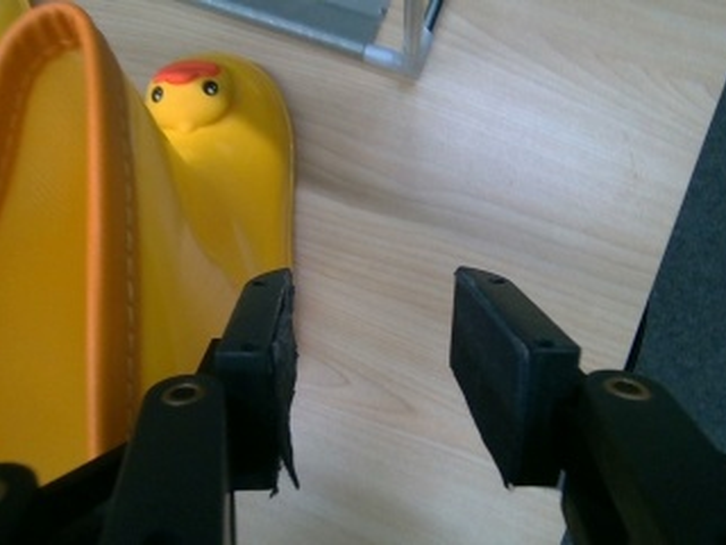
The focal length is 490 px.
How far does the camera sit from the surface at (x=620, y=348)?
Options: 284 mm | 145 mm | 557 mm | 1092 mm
284 mm
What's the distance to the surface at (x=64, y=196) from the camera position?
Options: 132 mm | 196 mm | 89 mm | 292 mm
132 mm
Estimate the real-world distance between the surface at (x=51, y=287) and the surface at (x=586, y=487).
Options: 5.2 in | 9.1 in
5.2 in
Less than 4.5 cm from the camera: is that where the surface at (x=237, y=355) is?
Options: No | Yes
No
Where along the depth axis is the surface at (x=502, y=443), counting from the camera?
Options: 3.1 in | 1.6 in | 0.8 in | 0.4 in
3.1 in
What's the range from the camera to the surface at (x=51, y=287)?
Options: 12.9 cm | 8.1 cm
12.9 cm
